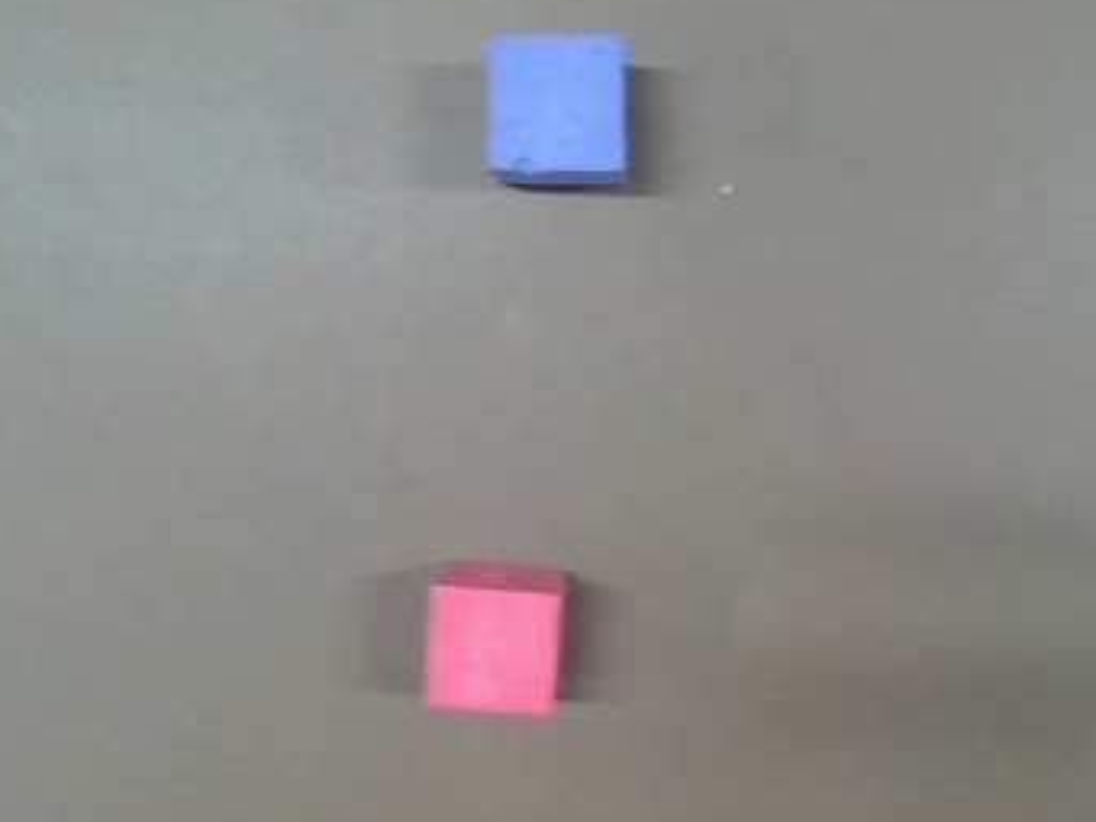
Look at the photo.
From the image, the width of the block seen at column 552, row 82 is estimated at 2.4 inches.
